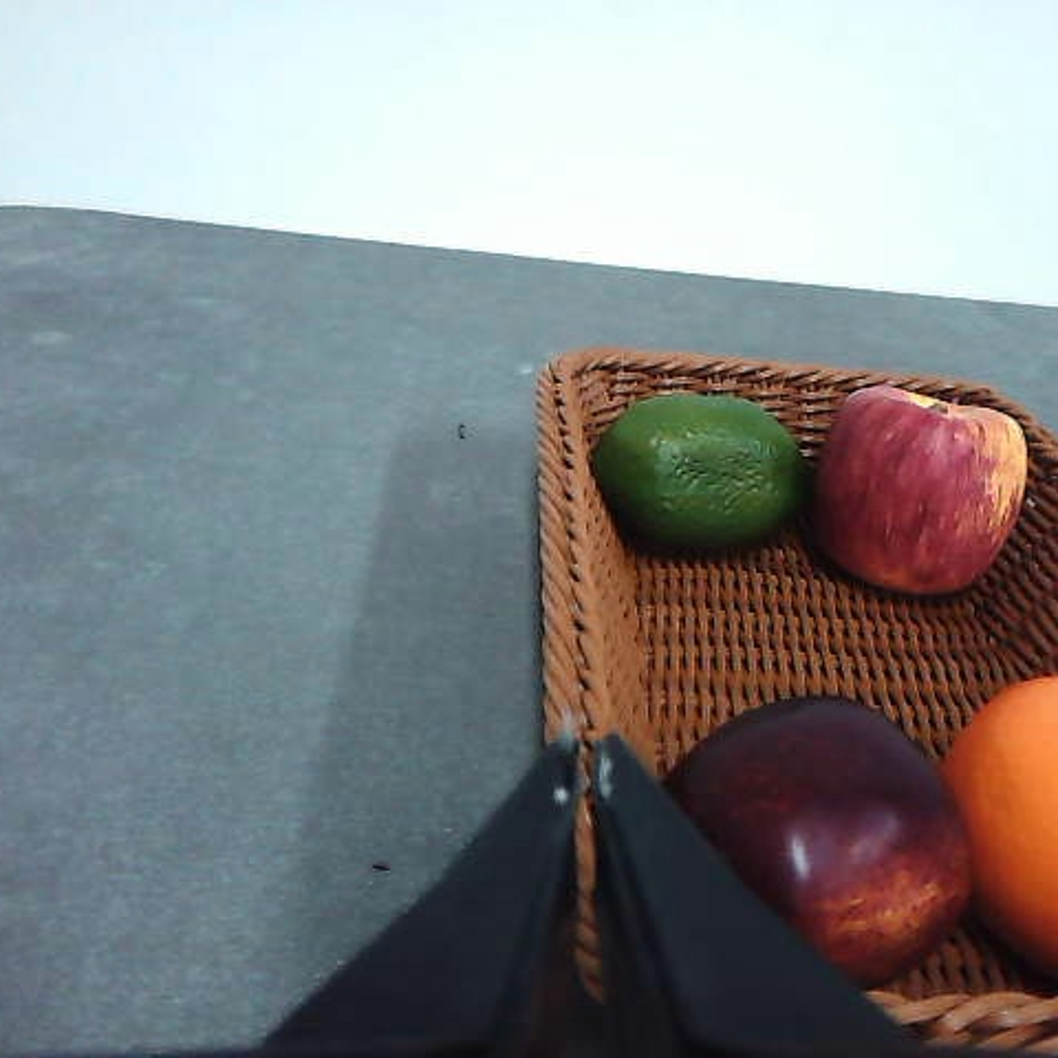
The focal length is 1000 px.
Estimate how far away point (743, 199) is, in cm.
70.9
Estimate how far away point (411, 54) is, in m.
0.650
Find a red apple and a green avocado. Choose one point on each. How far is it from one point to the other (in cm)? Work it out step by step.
Red apple: pixel (920, 488), depth ≈ 33.4 cm
Green avocado: pixel (699, 468), depth ≈ 34.9 cm
Gap in the image plane ≈ 7.2 cm
Depth gap = 34.9 − 33.4 = 1.5 cm
Distance = √(gap in the image plane² + depth gap²) = √(7.2² + 1.5²) = 7.4 cm
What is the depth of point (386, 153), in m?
0.682
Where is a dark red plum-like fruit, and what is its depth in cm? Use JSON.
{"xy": [836, 829], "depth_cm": 19.6}
